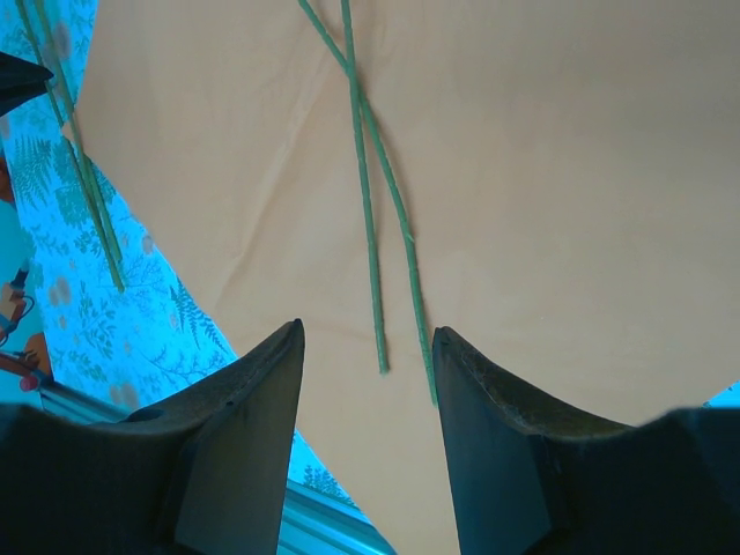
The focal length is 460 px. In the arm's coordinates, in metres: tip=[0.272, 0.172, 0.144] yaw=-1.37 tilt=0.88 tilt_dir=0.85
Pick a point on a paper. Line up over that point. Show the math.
Paper: pixel (561, 135)
Spot straight below the gripper: (508, 271)
Error right in the image ≈ 0.023 m
Error up in the image ≈ 0.072 m
Image right, in the arm's axes = (cos(yaw), sin(yaw)) = (cos(-1.37), sin(-1.37)) = (0.199, -0.980)
Image up, in the arm's axes = (-sin(yaw), cos(yaw)) = (0.980, 0.199)
Move = error right × image right + error up × image up = 0.023 × (0.199, -0.980) + 0.072 × (0.980, 0.199) = (0.075, -0.008) m
Goal = tip + move = (0.272, 0.172) + (0.075, -0.008) = (0.347, 0.164) m
Length of the move = √(0.075² + (-0.008)²) = 0.075 m
Lined up to begin with (within 0.02 m)? 0.075 ≥ 0.02, so no
